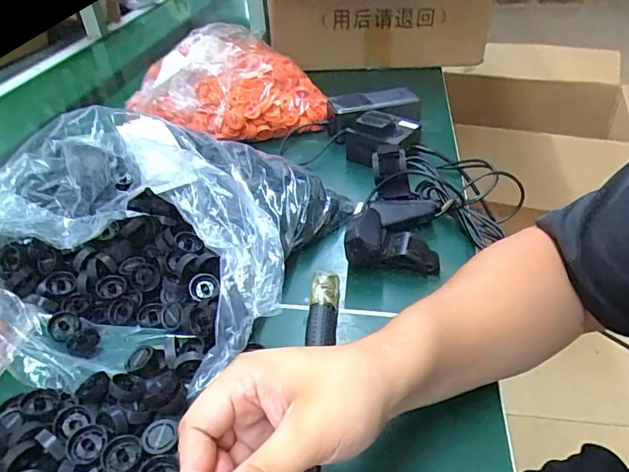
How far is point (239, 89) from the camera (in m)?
0.677
